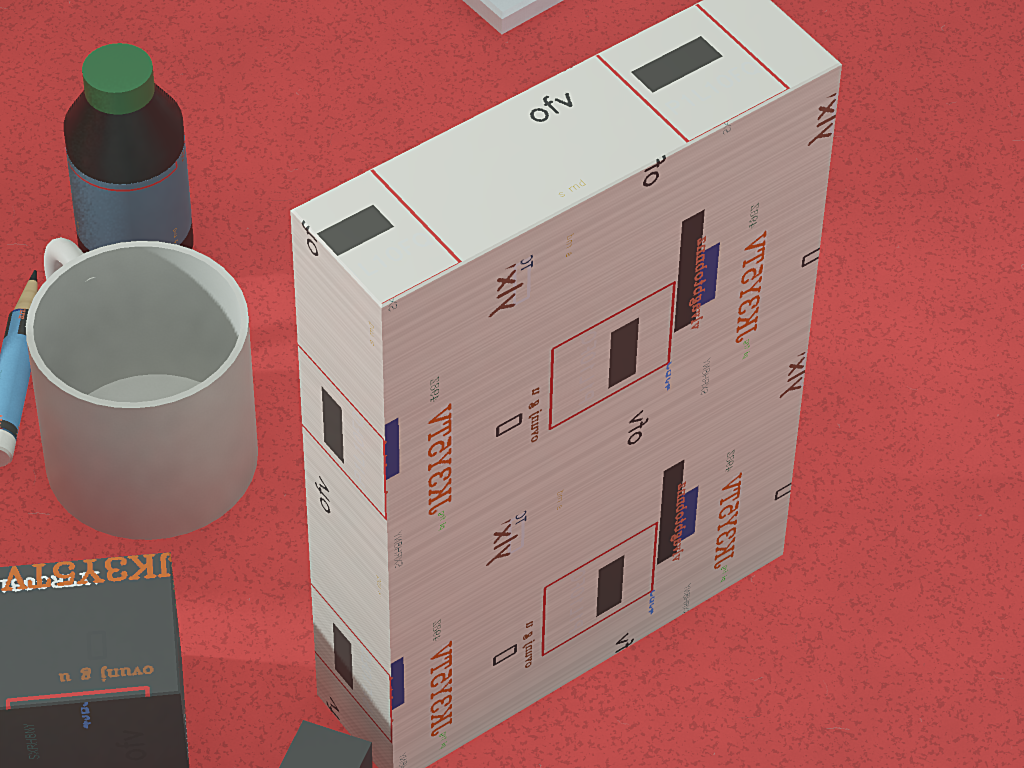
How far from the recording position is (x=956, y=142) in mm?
1578

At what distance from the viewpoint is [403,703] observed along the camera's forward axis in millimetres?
1306

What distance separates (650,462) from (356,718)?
159mm

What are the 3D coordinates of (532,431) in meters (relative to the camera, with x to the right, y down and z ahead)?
(0.007, 0.017, 1.235)

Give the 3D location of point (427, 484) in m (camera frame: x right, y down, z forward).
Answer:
(-0.030, 0.036, 1.214)

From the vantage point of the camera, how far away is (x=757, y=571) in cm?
141.6

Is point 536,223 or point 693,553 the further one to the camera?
point 693,553

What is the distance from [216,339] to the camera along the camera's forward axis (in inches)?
56.77

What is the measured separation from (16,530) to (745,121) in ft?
1.326

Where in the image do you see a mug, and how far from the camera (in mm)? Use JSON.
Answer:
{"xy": [142, 352], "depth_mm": 1464}

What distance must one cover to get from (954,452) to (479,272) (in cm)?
37.6

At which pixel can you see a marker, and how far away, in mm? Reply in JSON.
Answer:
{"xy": [14, 371], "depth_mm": 1463}

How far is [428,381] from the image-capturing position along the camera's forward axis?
3.844 ft

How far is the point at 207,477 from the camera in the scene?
140.6cm

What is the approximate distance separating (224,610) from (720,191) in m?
0.316

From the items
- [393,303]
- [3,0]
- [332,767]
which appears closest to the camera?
[393,303]

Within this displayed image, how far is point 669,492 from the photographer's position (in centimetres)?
132.7

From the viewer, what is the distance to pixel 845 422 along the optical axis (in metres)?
1.468

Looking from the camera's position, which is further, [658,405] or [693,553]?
[693,553]
